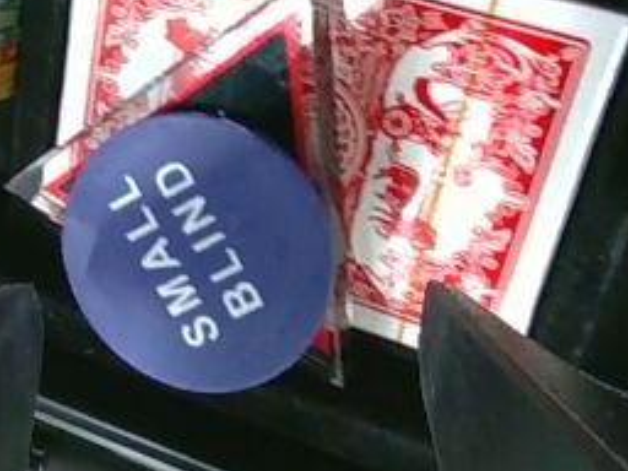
[INFO] the blue button near <199, 246> breadth: 1.9 inches.
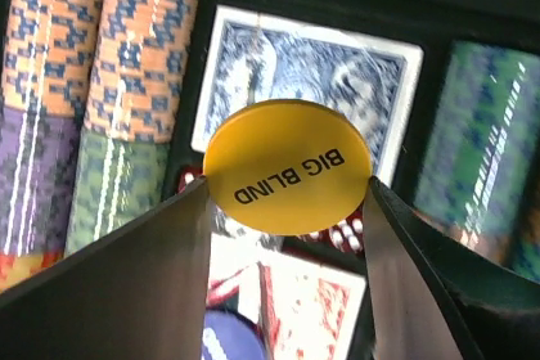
[INFO] the yellow button near <288, 166> breadth: 1.8 inches.
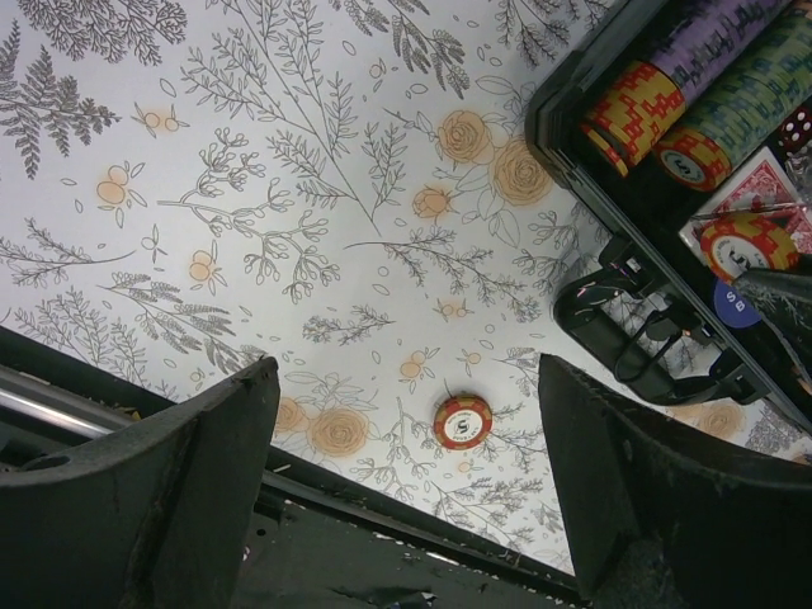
[INFO] the red chip near <463, 419> breadth: 1.5 inches.
